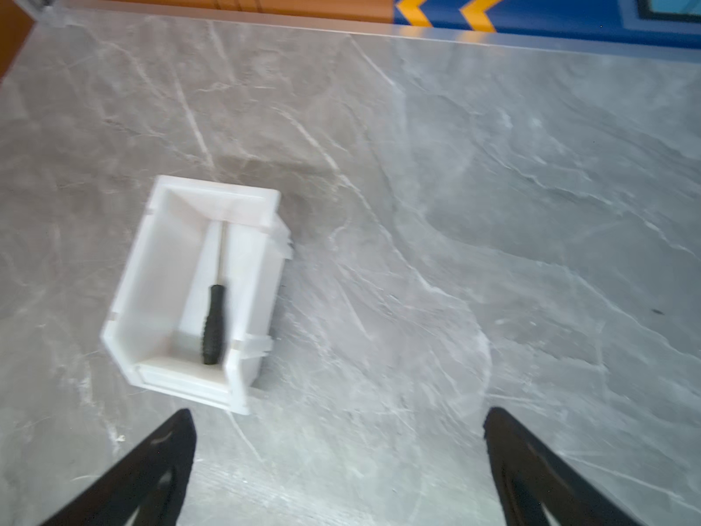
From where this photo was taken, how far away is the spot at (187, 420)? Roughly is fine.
9 cm.
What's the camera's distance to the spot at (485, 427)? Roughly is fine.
10 cm.
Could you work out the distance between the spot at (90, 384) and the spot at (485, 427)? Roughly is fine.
40 cm.
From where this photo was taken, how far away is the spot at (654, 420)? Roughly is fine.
26 cm.
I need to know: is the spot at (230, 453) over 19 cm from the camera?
Yes.
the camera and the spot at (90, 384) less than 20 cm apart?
No.
